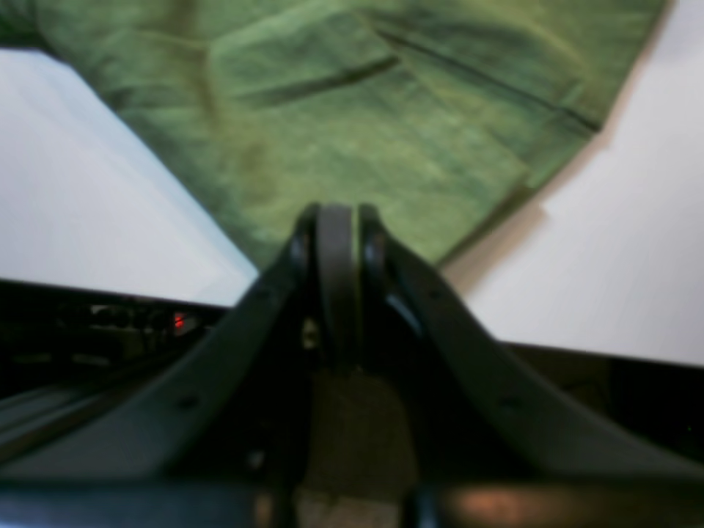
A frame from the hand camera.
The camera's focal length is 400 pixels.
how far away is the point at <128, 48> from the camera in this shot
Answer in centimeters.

13.6

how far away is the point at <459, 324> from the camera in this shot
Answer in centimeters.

7.6

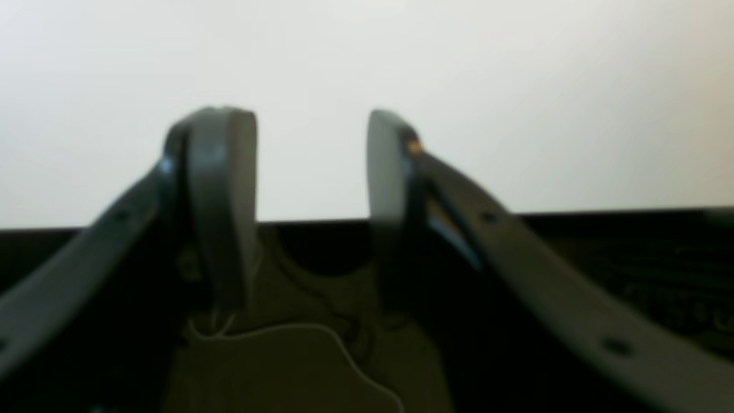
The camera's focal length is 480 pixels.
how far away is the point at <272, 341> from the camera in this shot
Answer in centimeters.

91.3

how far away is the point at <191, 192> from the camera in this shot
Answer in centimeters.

8.1

